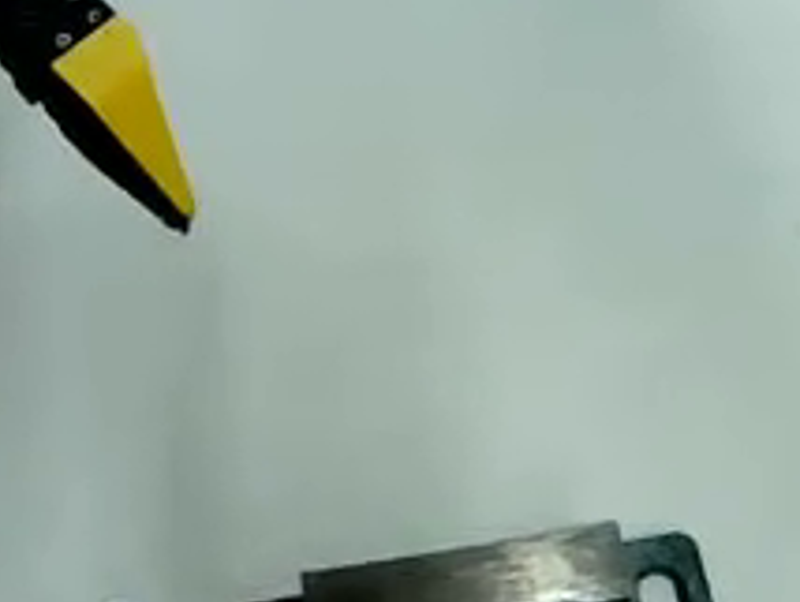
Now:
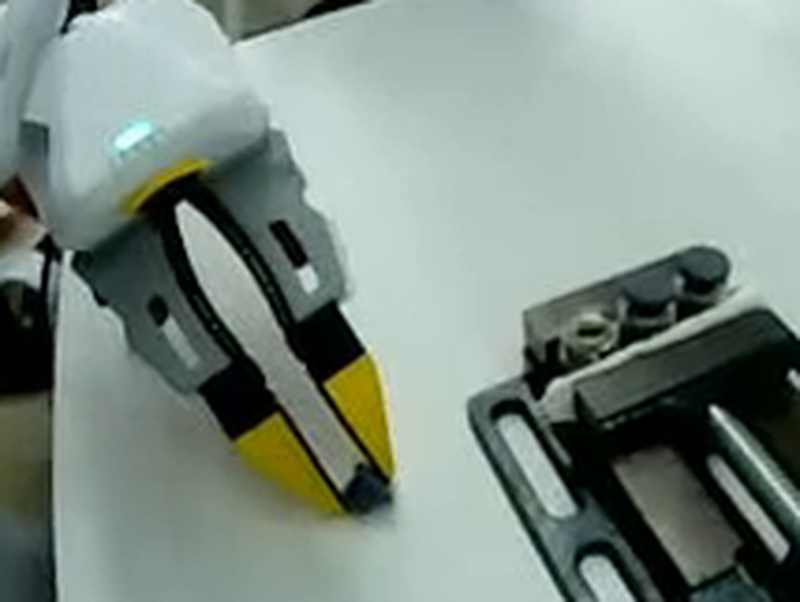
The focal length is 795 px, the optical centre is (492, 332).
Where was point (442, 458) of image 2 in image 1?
out of view
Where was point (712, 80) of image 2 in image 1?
[797, 88]
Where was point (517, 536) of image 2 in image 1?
out of view
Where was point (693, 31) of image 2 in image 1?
out of view
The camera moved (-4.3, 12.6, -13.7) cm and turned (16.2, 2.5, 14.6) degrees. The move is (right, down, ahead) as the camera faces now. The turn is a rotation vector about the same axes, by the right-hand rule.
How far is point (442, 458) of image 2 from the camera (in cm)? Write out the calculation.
Same point in image 1: out of view, so can't triangulate
Depth ≈ 30.5 cm
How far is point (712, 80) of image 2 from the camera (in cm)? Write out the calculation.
Same point in image 1: (797, 88)
Lens distortion: too large to triangulate
Depth ≈ 50.4 cm
